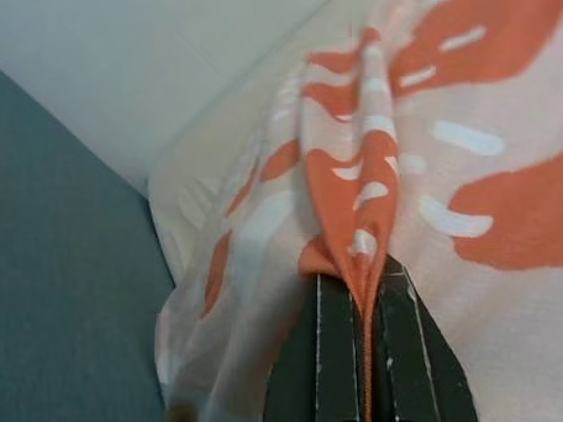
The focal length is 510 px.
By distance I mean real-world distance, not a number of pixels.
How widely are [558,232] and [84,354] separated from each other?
358 mm

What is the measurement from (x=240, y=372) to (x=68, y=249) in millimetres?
414

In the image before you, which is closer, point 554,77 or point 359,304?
point 359,304

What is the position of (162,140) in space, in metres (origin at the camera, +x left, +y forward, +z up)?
(0.198, 0.862, 0.118)

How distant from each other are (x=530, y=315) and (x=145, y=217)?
2.476 ft

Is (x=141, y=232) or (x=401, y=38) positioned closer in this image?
(x=401, y=38)

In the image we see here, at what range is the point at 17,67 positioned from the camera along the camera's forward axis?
0.735 m

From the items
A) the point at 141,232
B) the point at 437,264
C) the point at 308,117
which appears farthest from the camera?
the point at 141,232

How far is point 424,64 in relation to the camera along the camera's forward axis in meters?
0.167

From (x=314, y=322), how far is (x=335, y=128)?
0.231ft

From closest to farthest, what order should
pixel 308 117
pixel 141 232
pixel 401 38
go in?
1. pixel 308 117
2. pixel 401 38
3. pixel 141 232

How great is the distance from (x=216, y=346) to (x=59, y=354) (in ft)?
0.853

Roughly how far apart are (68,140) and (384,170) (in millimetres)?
742

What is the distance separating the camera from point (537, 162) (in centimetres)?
12.4

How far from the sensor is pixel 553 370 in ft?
0.291

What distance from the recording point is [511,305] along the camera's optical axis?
0.332 ft

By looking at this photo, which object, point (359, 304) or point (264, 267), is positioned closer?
point (359, 304)

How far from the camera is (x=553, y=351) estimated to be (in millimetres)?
91

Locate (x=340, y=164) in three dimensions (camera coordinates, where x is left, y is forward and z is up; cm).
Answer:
(-1.4, 12.3, 1.1)

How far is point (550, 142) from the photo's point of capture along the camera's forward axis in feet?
0.418

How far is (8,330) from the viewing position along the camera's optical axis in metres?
0.329

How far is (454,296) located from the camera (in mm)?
107

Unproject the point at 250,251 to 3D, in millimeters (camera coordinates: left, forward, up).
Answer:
(8, 121, -10)
